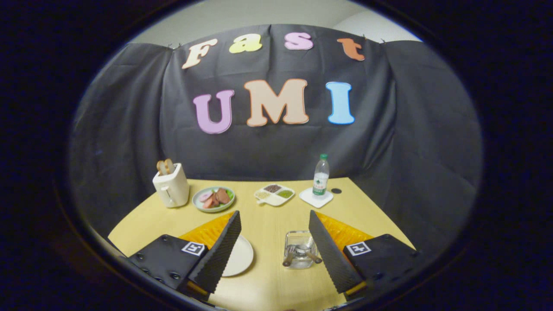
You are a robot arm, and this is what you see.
Prompt: As seen in the photo, which lies farther from the camera: the spot at pixel 287,69 or the spot at pixel 214,231?
Response: the spot at pixel 287,69

Prompt: The spot at pixel 335,148 vs the spot at pixel 325,243: is the first one nearer the camera?
Response: no

Prompt: How far away from the viewer does the spot at pixel 378,143 sit in cm?
Response: 69.3 centimetres

Prompt: Distance of the spot at pixel 202,105 from the lens in cm?
Response: 71.9 centimetres

Prompt: camera to the spot at pixel 274,103 distance pls
Measure in cm.
Response: 71.3 centimetres

Prompt: need distance the spot at pixel 325,243 to the spot at pixel 378,143
Measure in cm.
Response: 84.7 centimetres

